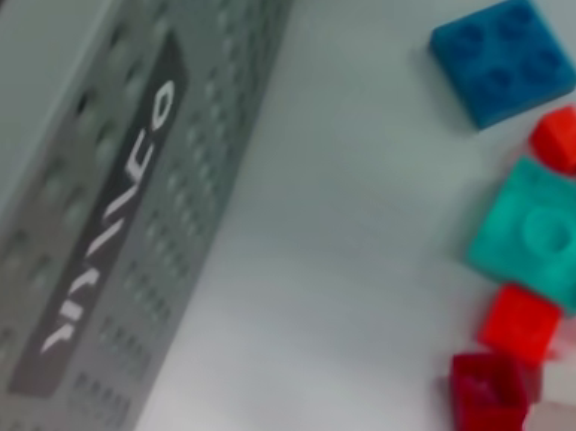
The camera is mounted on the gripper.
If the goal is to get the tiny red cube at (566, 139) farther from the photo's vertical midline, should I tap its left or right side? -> left
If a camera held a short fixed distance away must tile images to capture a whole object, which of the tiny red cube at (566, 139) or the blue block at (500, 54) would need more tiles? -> the blue block
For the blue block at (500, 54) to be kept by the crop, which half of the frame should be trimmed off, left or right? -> left
